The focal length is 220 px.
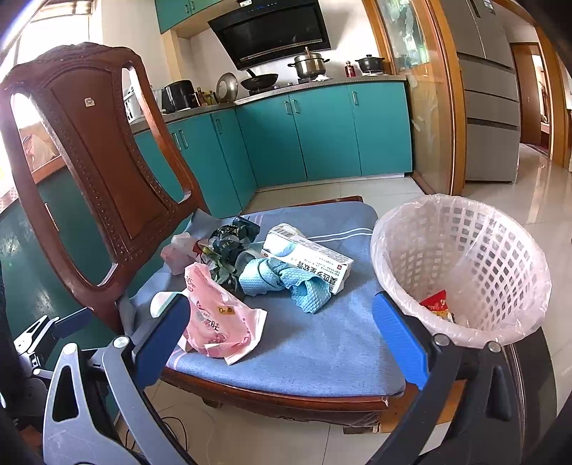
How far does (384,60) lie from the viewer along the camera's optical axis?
1.299 meters

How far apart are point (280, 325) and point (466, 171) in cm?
176.2

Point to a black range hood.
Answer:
(275, 32)

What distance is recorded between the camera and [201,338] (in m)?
0.224

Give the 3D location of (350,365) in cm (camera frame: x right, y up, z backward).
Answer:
(6.8, -13.3, -18.4)

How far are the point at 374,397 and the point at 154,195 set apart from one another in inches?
19.97

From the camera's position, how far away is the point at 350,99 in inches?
50.09

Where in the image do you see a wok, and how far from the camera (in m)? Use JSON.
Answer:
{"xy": [260, 81], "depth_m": 1.426}

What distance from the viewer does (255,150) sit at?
5.342 ft

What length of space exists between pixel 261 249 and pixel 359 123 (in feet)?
4.642

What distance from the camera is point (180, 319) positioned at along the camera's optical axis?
93 mm

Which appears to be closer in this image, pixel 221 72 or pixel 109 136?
pixel 109 136

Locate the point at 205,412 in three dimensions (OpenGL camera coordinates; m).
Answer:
(-0.239, -0.556, -0.475)

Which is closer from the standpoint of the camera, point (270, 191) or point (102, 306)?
point (102, 306)

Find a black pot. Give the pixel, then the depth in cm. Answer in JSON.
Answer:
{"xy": [370, 63], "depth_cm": 131.4}

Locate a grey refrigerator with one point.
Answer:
(490, 93)

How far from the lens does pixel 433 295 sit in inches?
13.56

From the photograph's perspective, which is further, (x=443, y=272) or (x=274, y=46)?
(x=274, y=46)

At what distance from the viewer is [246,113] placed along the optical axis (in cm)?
147.0

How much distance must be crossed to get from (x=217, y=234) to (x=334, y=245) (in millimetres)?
189

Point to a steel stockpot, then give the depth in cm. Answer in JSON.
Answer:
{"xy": [309, 65], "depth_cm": 133.6}

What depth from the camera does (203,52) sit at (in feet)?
4.971

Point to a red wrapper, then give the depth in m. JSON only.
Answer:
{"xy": [434, 300], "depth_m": 0.337}
